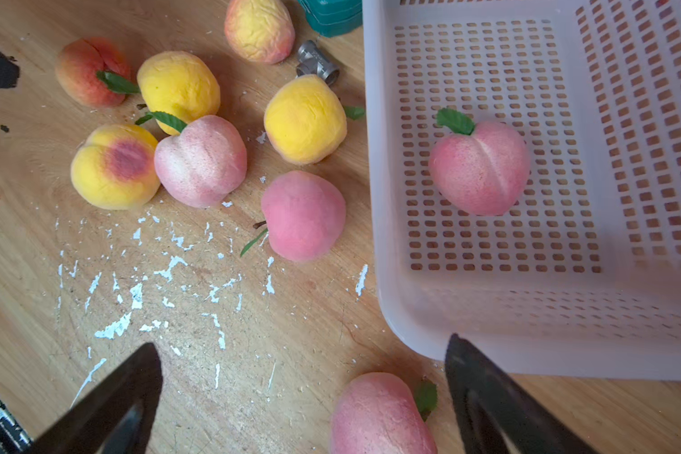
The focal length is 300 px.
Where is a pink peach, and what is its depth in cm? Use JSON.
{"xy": [381, 416], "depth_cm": 20.8}
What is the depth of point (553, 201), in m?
0.290
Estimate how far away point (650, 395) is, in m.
0.250
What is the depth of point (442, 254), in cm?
28.6
